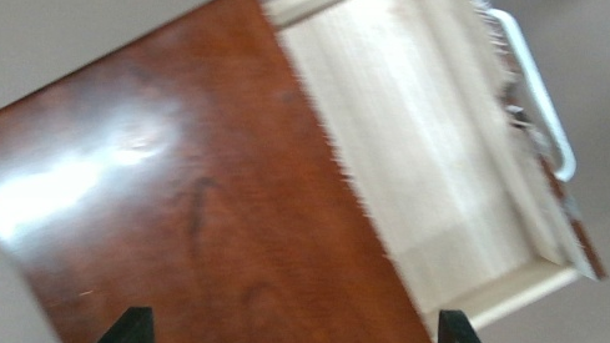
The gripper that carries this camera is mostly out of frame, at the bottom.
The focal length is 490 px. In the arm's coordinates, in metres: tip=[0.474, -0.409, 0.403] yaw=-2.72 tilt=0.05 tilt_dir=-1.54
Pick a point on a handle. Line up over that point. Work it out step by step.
Handle: pixel (542, 102)
Spot straight below the gripper: (308, 223)
Error right in the picture ≈ 0.209 m
Error up in the picture ≈ 0.090 m
Picture right, in the arm's axes = (cos(yaw), sin(yaw)) = (cos(-2.72), sin(-2.72)) = (-0.912, -0.409)
Picture up, in the arm's axes = (-sin(yaw), cos(yaw)) = (0.409, -0.912)
Move = error right × picture right + error up × picture up = 0.209 × (-0.912, -0.409) + 0.090 × (0.409, -0.912) = (-0.154, -0.168) m
Goal = tip + move = (0.474, -0.409) + (-0.154, -0.168) = (0.320, -0.577) m
Distance to move = √((-0.154)² + (-0.168)²) = 0.228 m
Lined up to begin with (within 0.02 m)? 0.228 ≥ 0.02, so no
